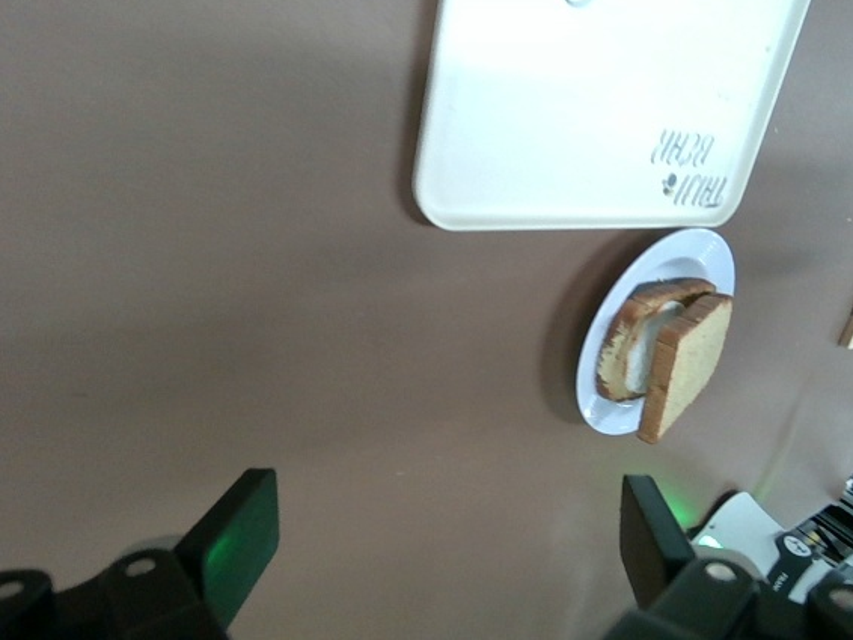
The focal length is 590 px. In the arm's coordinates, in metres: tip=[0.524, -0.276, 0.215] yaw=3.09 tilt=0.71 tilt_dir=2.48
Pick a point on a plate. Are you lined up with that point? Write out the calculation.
Plate: at (611, 419)
Spot straight below the gripper: (239, 254)
Error right in the picture ≈ 0.294 m
Error up in the picture ≈ -0.245 m
Picture right, in the arm's axes = (cos(yaw), sin(yaw)) = (cos(3.09), sin(3.09)) = (-0.999, 0.052)
Picture up, in the arm's axes = (-sin(yaw), cos(yaw)) = (-0.052, -0.999)
Move = error right × picture right + error up × picture up = 0.294 × (-0.999, 0.052) + (-0.245) × (-0.052, -0.999) = (-0.281, 0.260) m
New position = tip + move = (0.524, -0.276) + (-0.281, 0.260) = (0.243, -0.016) m
Distance to move = √((-0.281)² + 0.260²) = 0.383 m
Lined up (within 0.02 m)? 0.383 ≥ 0.02, so no
